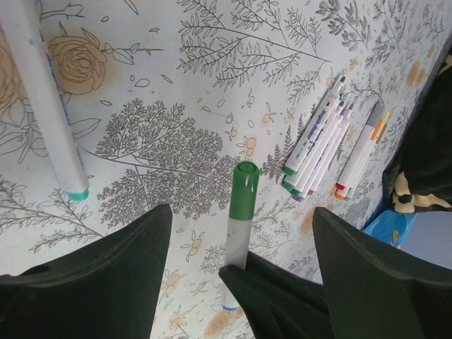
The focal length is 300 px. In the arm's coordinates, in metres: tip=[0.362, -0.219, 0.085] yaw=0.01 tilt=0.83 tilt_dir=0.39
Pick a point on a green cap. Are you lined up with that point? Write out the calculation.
Green cap: pixel (245, 180)
Spot straight below the gripper: (238, 207)
Error right in the picture ≈ 0.003 m
Error up in the picture ≈ 0.016 m
Picture right, in the arm's axes = (cos(yaw), sin(yaw)) = (cos(0.01), sin(0.01)) = (1.000, 0.010)
Picture up, in the arm's axes = (-sin(yaw), cos(yaw)) = (-0.010, 1.000)
Move = error right × picture right + error up × picture up = 0.003 × (1.000, 0.010) + 0.016 × (-0.010, 1.000) = (0.003, 0.016) m
Goal = tip + move = (0.362, -0.219) + (0.003, 0.016) = (0.365, -0.203) m
Distance to move = √(0.003² + 0.016²) = 0.016 m
Lined up (within 0.02 m)? 0.016 < 0.02, so yes
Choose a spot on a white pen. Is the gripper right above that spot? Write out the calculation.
White pen: pixel (16, 13)
Spot straight below the gripper: (238, 207)
Error right in the picture ≈ -0.049 m
Error up in the picture ≈ 0.084 m
Picture right, in the arm's axes = (cos(yaw), sin(yaw)) = (cos(0.01), sin(0.01)) = (1.000, 0.010)
Picture up, in the arm's axes = (-sin(yaw), cos(yaw)) = (-0.010, 1.000)
Move = error right × picture right + error up × picture up = -0.049 × (1.000, 0.010) + 0.084 × (-0.010, 1.000) = (-0.050, 0.084) m
Goal = tip + move = (0.362, -0.219) + (-0.050, 0.084) = (0.312, -0.135) m
Distance to move = √((-0.050)² + 0.084²) = 0.098 m
Lined up (within 0.02 m)? 0.098 ≥ 0.02, so no
